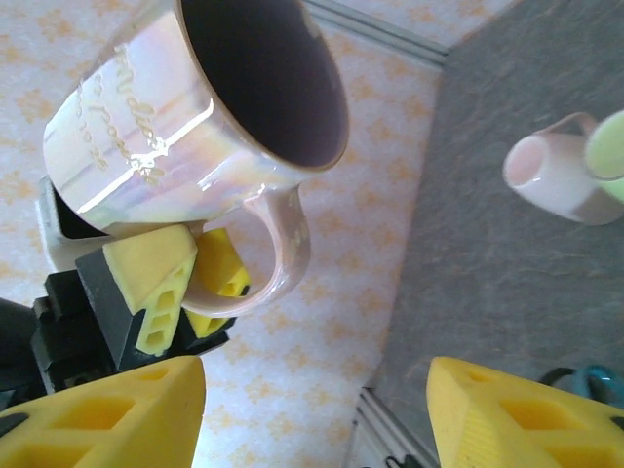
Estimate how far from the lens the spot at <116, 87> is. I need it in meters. approx. 0.127 m
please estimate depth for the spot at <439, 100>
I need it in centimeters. approx. 77.5 cm
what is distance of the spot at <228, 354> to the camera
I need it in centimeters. approx. 74.4 cm
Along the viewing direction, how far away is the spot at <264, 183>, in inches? approx. 5.4 in
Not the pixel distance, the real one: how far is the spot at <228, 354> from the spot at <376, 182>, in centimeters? approx. 46.0 cm
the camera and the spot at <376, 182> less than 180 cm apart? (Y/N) Y
